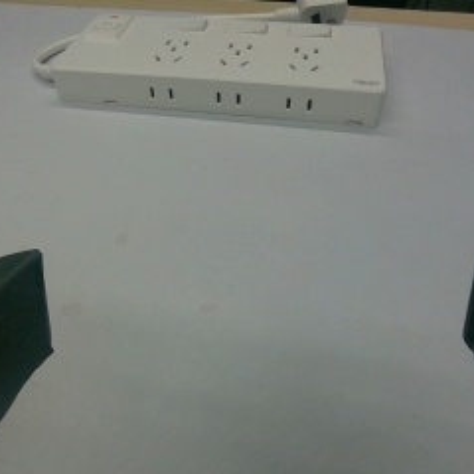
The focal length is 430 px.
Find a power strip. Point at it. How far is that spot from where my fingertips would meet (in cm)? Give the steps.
Where the fingertips would meet: at (248, 261), depth ≈ 11.2 cm
Power strip: at (269, 70), depth ≈ 26.3 cm
Ahead = object depth − fingertip depth = 26.3 − 11.2 = 15.1 cm
Right of the fingertips ≈ 2.5 cm
Down from the fingertips ≈ -10.9 cm
Distance = √(ahead² + right² + down²) = √(15.1² + 2.5² + (-10.9)²) = 18.8 cm
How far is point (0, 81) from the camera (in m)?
0.321
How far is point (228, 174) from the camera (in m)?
0.237
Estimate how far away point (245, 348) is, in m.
0.168
